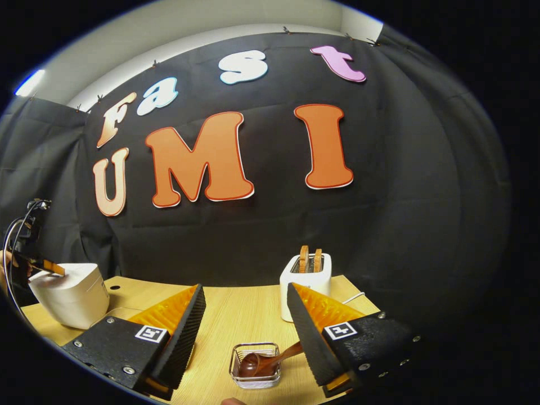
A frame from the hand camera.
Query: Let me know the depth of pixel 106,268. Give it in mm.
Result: I'd estimate 596 millimetres.
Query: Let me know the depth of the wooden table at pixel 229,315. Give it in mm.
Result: I'd estimate 474 millimetres.
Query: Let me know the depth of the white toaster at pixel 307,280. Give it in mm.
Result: I'd estimate 384 millimetres.
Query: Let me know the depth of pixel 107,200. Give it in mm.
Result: I'd estimate 581 millimetres.
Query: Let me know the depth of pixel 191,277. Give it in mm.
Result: I'd estimate 607 millimetres.
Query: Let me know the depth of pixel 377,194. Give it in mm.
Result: I'd estimate 538 millimetres.
